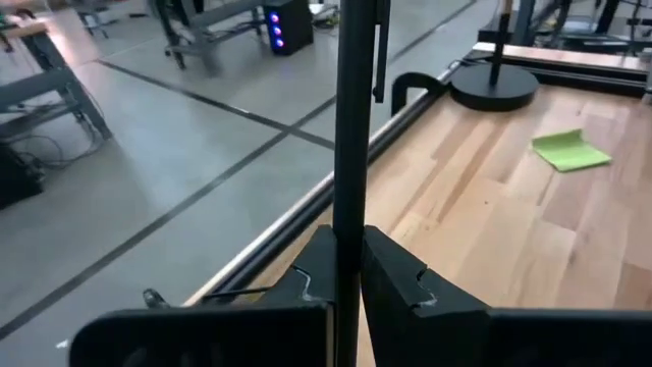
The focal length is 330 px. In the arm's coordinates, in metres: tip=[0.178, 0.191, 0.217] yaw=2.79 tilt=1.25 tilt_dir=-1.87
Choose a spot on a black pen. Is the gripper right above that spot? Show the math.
Black pen: at (355, 121)
Going straight down, the gripper lands at: (358, 243)
Offset right in the image ≈ 0.004 m
Offset up in the image ≈ 0.008 m
Image right, in the arm's axes = (cos(yaw), sin(yaw)) = (cos(2.79), sin(2.79)) = (-0.939, 0.344)
Image up, in the arm's axes = (-sin(yaw), cos(yaw)) = (-0.344, -0.939)
Move = offset right × image right + offset up × image up = 0.004 × (-0.939, 0.344) + 0.008 × (-0.344, -0.939) = (-0.007, -0.006) m
Goal = tip + move = (0.178, 0.191) + (-0.007, -0.006) = (0.171, 0.185) m
Distance to move = √((-0.007)² + (-0.006)²) = 0.009 m
Lined up (within 0.02 m)? 0.009 < 0.02, so yes
